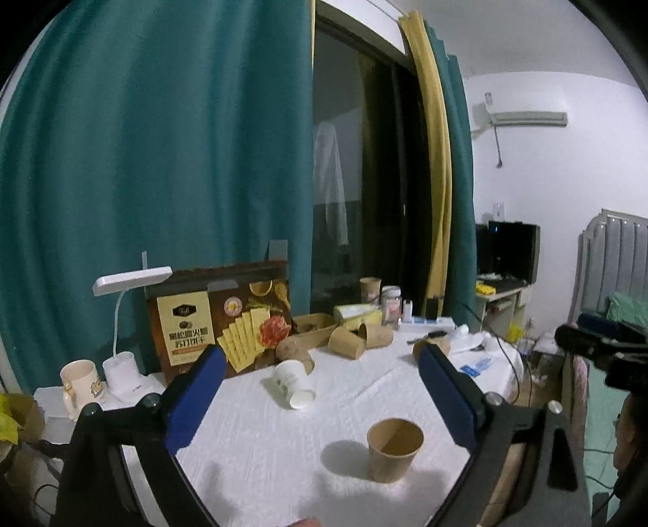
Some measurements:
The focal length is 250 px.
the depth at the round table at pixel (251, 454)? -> About 30.8 centimetres.
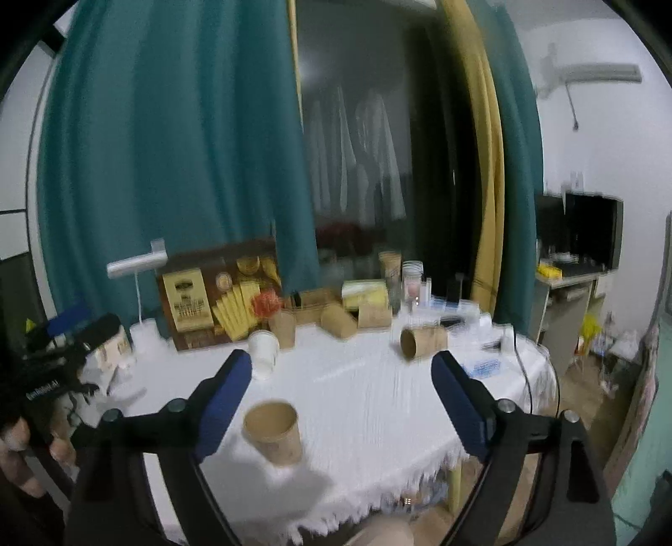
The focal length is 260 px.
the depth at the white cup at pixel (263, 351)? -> About 50.8 centimetres.
